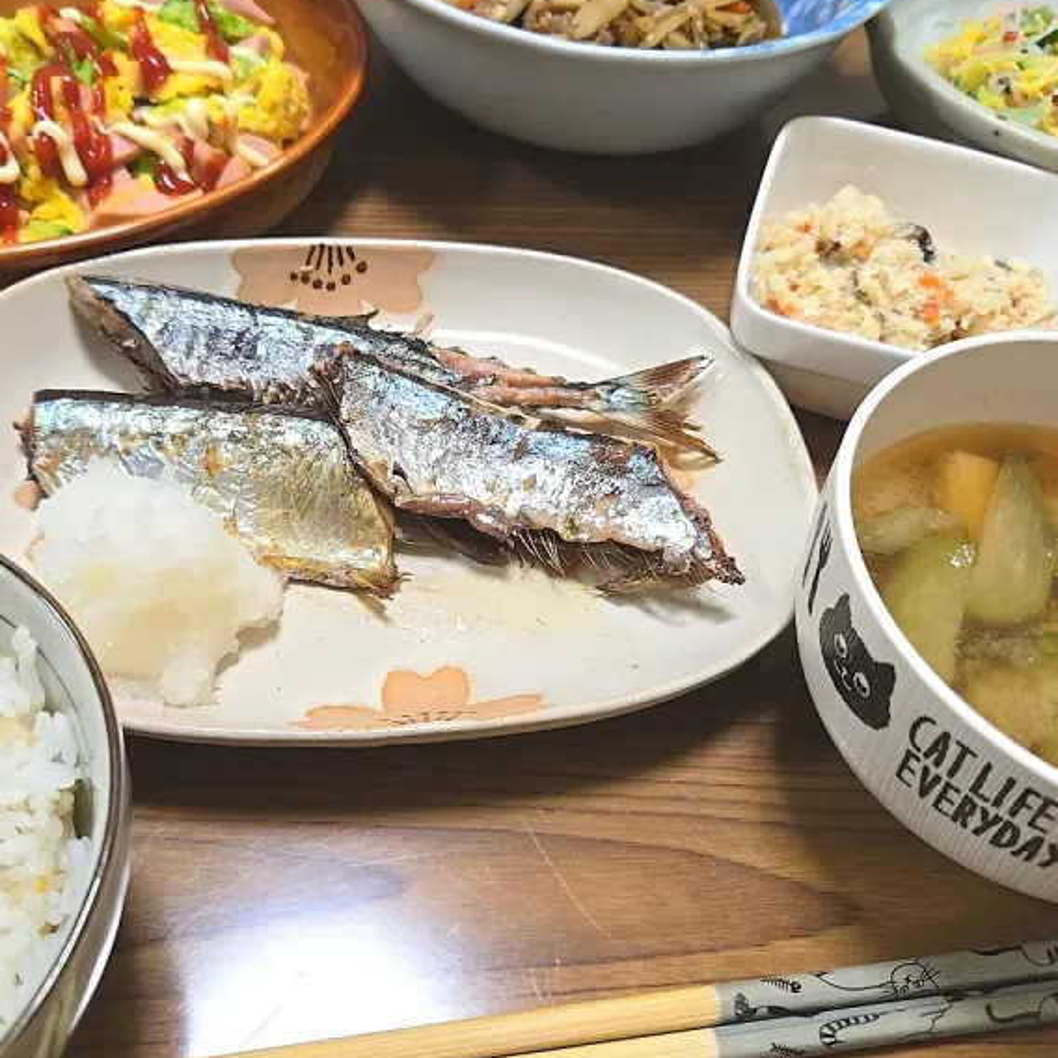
estimated width of the green vegetable in soup at [1014, 552] (millimetres) ... 17
range to the oval ceramic plate at [446, 598] (millimetres) ... 350
